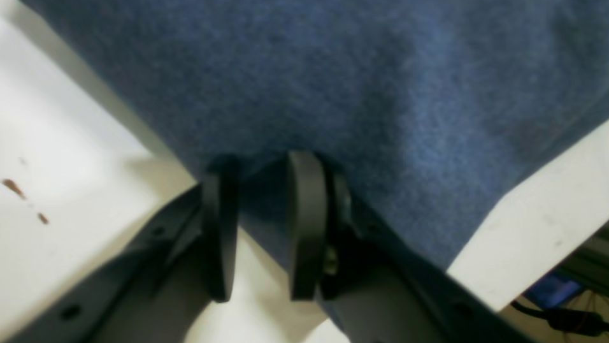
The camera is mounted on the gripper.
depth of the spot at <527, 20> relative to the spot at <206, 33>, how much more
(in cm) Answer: 3.6 centimeters
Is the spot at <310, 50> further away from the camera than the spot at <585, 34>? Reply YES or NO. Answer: NO
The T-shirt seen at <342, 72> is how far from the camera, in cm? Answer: 12.5 centimeters
